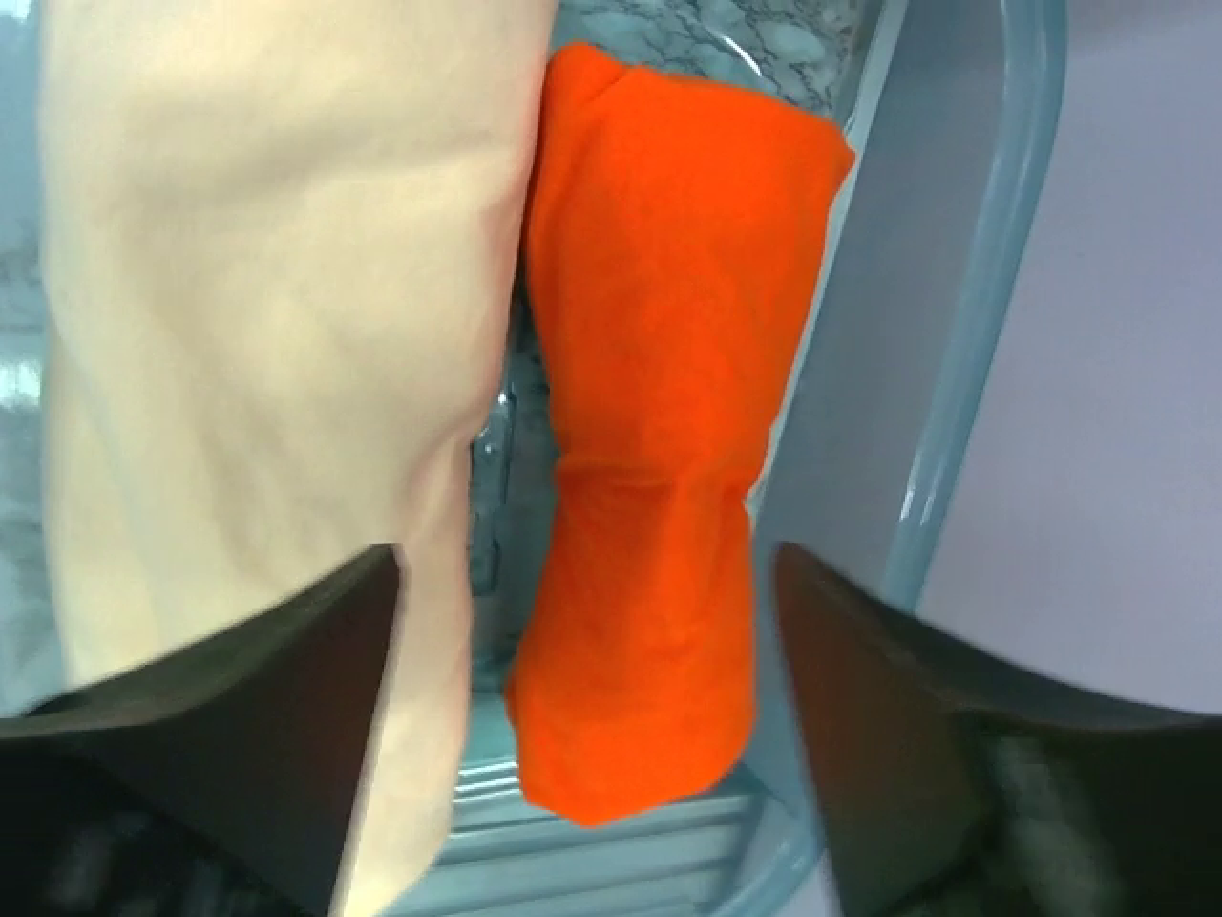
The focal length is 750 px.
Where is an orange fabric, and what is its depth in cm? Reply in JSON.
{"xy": [680, 199], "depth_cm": 18.6}
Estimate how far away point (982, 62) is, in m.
0.24
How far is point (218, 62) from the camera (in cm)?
14.0
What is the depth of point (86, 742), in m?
0.06
